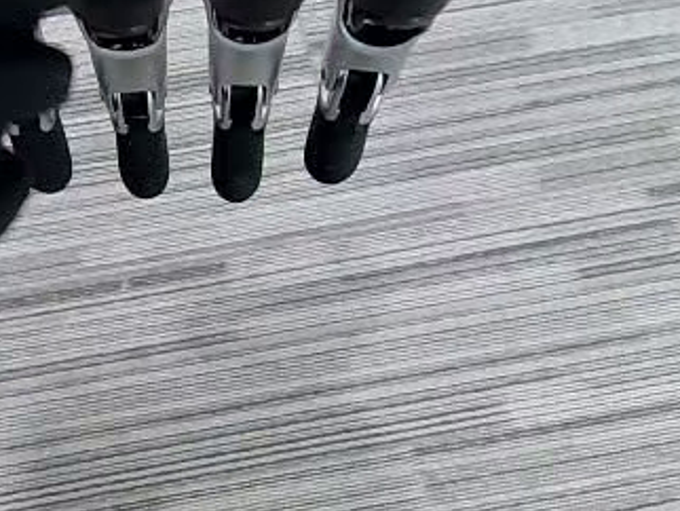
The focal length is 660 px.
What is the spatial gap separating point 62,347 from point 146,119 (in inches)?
17.87

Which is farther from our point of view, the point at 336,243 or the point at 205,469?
the point at 336,243

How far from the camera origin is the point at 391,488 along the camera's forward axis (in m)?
0.57

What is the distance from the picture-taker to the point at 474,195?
0.70 metres

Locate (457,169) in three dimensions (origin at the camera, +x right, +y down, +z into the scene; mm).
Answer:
(107, -79, 705)

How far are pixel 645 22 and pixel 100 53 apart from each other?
2.556ft

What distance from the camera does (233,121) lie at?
0.598ft

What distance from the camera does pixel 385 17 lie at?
12.8cm

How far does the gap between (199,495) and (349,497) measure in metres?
0.13

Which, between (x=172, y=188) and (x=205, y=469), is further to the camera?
(x=172, y=188)

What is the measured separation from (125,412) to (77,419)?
0.143 ft

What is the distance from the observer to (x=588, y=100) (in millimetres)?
763

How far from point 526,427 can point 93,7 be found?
0.58m

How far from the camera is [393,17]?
0.13 m

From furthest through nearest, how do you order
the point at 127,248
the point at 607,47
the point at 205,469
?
the point at 607,47 → the point at 127,248 → the point at 205,469

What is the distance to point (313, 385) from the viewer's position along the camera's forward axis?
0.59 m

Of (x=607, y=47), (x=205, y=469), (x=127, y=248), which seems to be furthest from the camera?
(x=607, y=47)

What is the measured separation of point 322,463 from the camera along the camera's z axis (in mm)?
569

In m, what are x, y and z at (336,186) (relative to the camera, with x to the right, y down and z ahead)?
(-0.005, -0.065, 0.674)

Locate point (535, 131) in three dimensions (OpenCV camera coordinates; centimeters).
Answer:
(18.2, -11.6, 73.7)

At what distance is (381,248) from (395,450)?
0.619 feet

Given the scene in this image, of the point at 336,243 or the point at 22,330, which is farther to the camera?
the point at 336,243

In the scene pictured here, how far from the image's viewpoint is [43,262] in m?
0.59
